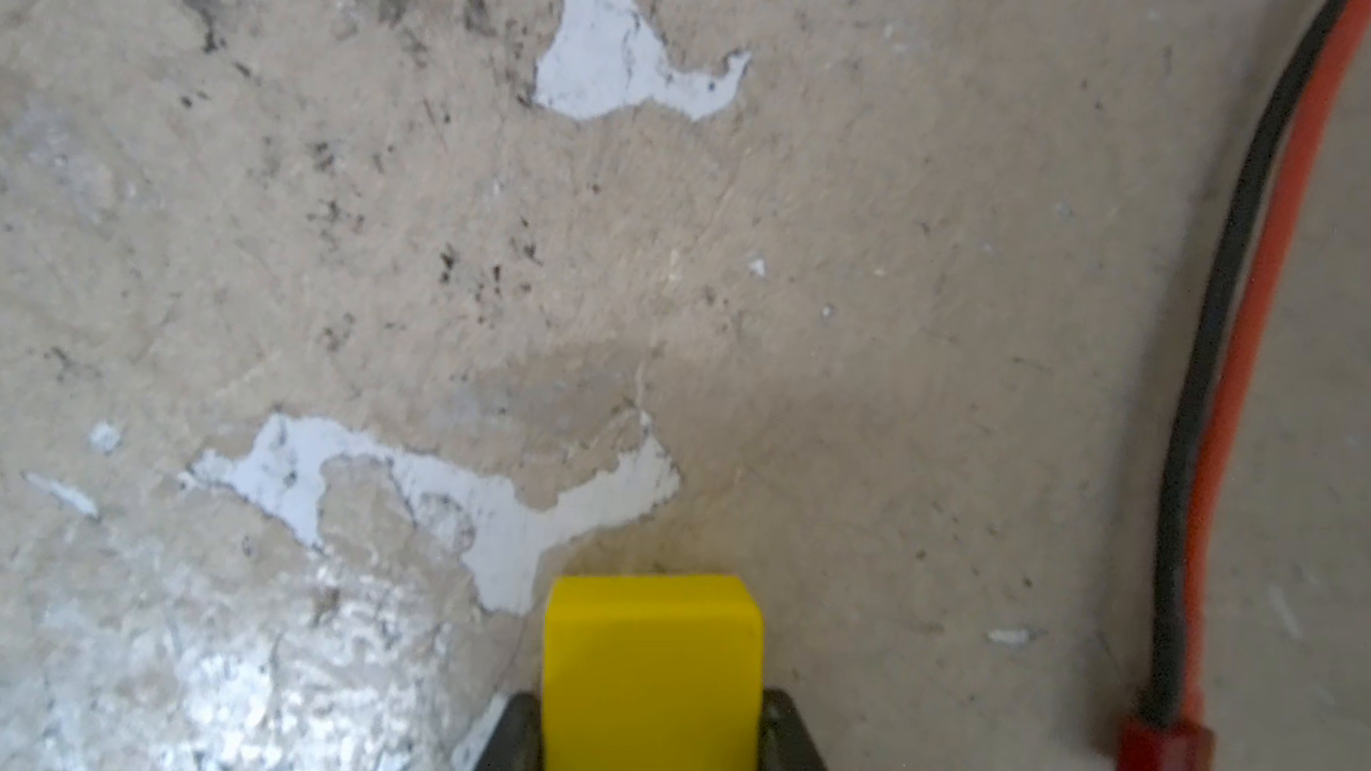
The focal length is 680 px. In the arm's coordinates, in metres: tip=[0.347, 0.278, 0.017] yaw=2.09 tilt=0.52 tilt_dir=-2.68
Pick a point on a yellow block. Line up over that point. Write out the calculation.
Yellow block: at (653, 638)
Going straight down, the gripper lands at: (631, 737)
Error right in the picture ≈ 0.003 m
Error up in the picture ≈ 0.017 m
Picture right, in the arm's axes = (cos(yaw), sin(yaw)) = (cos(2.09), sin(2.09)) = (-0.496, 0.868)
Picture up, in the arm's axes = (-sin(yaw), cos(yaw)) = (-0.868, -0.496)
Move = error right × picture right + error up × picture up = 0.003 × (-0.496, 0.868) + 0.017 × (-0.868, -0.496) = (-0.016, -0.006) m
Target = tip + move = (0.347, 0.278) + (-0.016, -0.006) = (0.331, 0.272) m
Distance to move = √((-0.016)² + (-0.006)²) = 0.017 m
Lined up already (within 0.02 m)? 0.017 < 0.02, so yes
